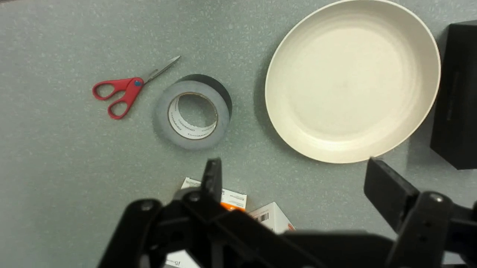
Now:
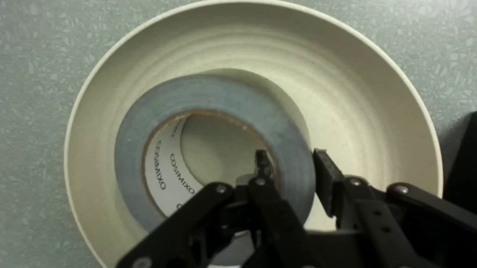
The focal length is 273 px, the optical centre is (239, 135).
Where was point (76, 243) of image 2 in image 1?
[256, 144]
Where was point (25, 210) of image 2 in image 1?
[227, 133]
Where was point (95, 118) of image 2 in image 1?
[275, 69]
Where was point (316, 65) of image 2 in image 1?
[376, 19]
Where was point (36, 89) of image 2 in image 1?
[232, 66]
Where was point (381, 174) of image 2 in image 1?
[414, 62]
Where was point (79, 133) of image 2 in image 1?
[270, 77]
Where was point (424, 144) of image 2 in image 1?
[431, 41]
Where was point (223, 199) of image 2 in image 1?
on the gripper
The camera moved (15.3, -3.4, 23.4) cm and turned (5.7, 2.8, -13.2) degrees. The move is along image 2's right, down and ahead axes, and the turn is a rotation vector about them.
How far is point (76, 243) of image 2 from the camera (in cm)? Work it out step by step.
Match in image 1: (256, 144)
Lens distortion: small
With the camera's turn undone = (256, 144) rotated by (-5.7, -2.8, 13.2) degrees = (237, 173)
Disparity in x = 237 − 76 = 161 px
Pixels from centre = 237 − 239 = -2 px
Depth = (focal length × move right − pixels from centre × move ahead) ÷ disparity = (273 × 15.3 − (-2) × 23.4) ÷ 161 = (4176.9 − (-46.8)) ÷ 161 = 4223.7 ÷ 161 = 26.2 cm
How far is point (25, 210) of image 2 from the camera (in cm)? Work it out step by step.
Match in image 1: (227, 133)
Lens distortion: small
With the camera's turn undone = (227, 133) rotated by (-5.7, -2.8, 13.2) degrees = (211, 156)
Disparity in x = 211 − 25 = 186 px
Pixels from centre = 211 − 239 = -28 px
Depth = (focal length × move right − pixels from centre × move ahead) ÷ disparity = (273 × 15.3 − (-28) × 23.4) ÷ 186 = (4176.9 − (-655.2)) ÷ 186 = 4832.1 ÷ 186 = 26.0 cm
